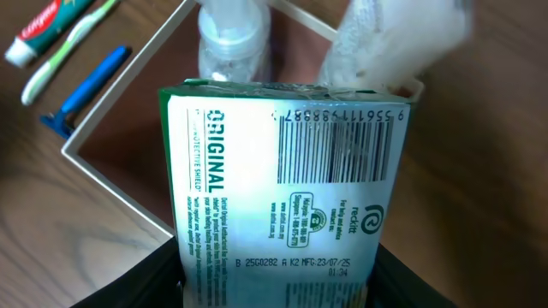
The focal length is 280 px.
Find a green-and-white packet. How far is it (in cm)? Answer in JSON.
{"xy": [282, 171], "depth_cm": 6.2}
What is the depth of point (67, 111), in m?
0.284
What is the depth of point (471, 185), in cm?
28.1
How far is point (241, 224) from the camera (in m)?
0.066
